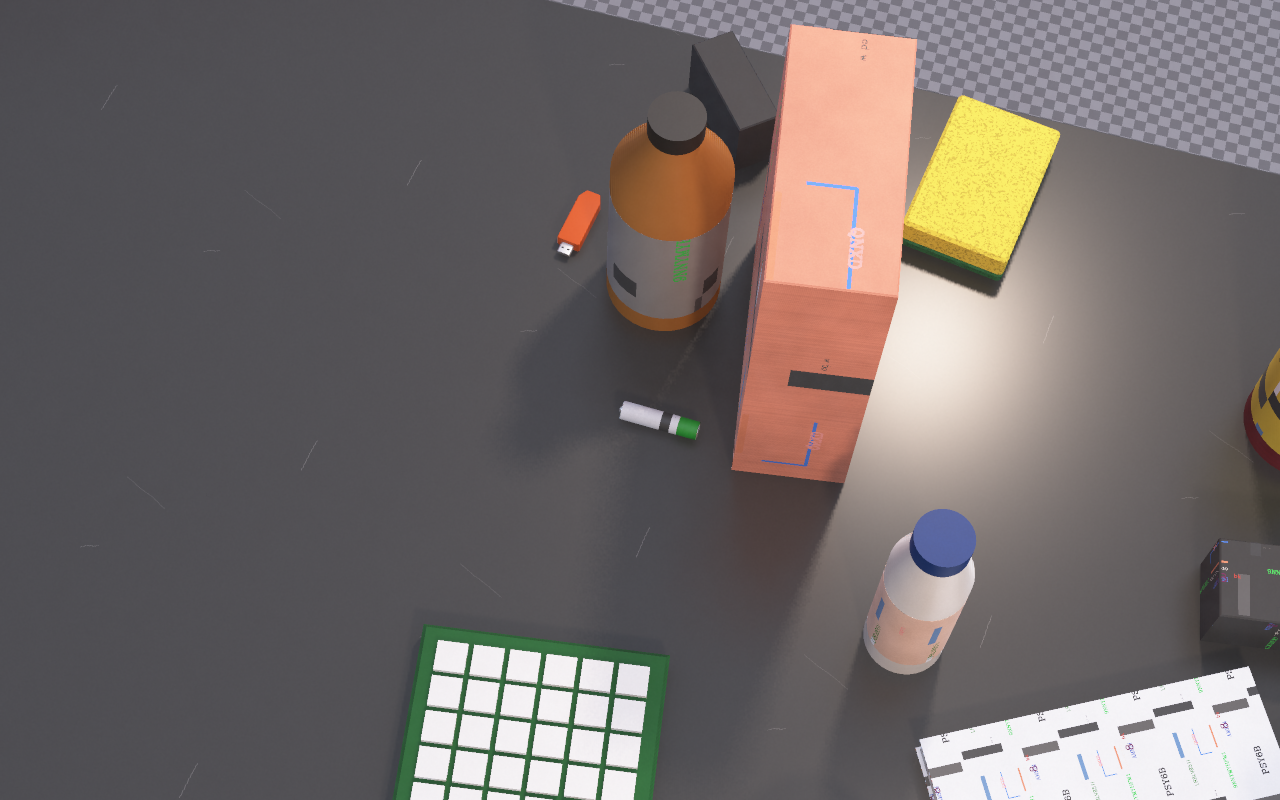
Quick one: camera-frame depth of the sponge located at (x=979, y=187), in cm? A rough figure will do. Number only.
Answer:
123
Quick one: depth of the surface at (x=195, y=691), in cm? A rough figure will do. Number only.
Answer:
111
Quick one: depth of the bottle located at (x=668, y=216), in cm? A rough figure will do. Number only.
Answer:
110
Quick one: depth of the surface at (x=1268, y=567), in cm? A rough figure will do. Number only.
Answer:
112
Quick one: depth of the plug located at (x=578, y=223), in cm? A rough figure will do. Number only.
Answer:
123
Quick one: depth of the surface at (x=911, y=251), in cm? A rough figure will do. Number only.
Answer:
124
